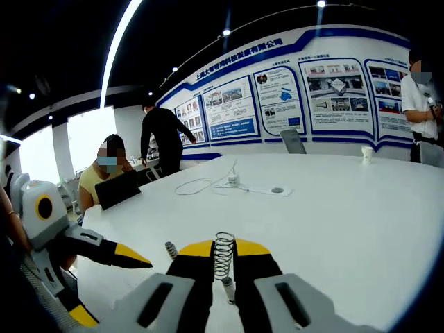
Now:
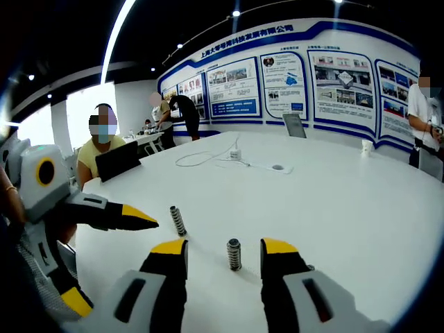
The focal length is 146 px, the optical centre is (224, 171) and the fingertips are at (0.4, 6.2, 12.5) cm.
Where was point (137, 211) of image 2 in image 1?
[130, 251]
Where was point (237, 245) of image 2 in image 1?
[230, 283]
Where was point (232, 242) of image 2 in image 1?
[225, 281]
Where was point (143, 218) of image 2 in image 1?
[137, 259]
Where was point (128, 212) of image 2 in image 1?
[122, 252]
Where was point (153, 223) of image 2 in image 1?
[147, 264]
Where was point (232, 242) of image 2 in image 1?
[226, 281]
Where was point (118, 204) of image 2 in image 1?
[113, 242]
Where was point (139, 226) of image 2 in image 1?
[133, 265]
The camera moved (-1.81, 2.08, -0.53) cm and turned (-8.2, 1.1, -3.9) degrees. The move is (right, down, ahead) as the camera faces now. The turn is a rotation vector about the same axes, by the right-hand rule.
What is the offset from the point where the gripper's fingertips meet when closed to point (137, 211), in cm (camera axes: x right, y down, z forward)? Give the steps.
Match in image 1: (130, 251)
Lens distortion: too large to triangulate
Estimated depth: about 14.6 cm
Right of the camera: about -10.4 cm
Down from the camera: about 4.8 cm
Offset = (right, down, depth) - fingertips = (-10.4, 4.8, 14.6) - (0.4, 6.2, 12.5) = (-10.8, -1.4, 2.1) cm
Between the fingers? no
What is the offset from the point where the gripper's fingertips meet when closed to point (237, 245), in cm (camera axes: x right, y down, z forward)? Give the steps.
Match in image 1: (230, 283)
Lens distortion: too large to triangulate
Estimated depth: about 14.1 cm
Right of the camera: about 1.4 cm
Down from the camera: about 7.8 cm
Offset = (right, down, depth) - fingertips = (1.4, 7.8, 14.1) - (0.4, 6.2, 12.5) = (1.0, 1.6, 1.6) cm
Between the fingers? no
